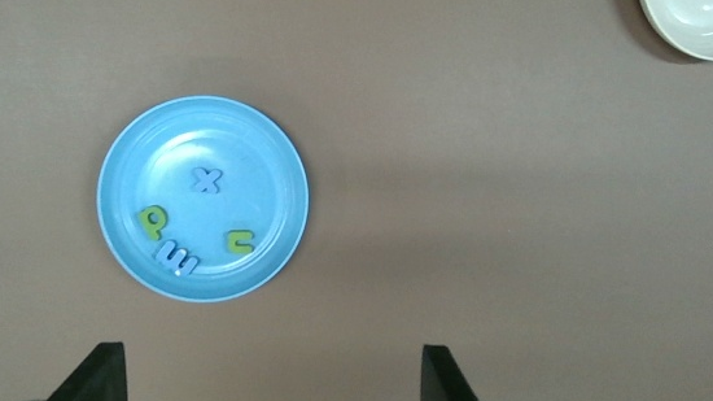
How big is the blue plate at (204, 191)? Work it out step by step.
Real span ≈ 19.8 cm
Opposite edges: (97, 198), (307, 198)
Span in pixels = 307 − 97 = 210 px
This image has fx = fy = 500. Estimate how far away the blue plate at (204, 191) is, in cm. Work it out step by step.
Distance = focal length × real span ÷ span in pixels = 500 × 19.8 ÷ 210 = 47.1 cm
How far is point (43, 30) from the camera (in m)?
0.470
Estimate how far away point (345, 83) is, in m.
0.509
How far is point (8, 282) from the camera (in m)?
0.490
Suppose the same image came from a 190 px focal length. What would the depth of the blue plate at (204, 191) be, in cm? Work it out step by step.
Distance = focal length × real span ÷ span in pixels = 190 × 19.8 ÷ 210 = 17.9 cm
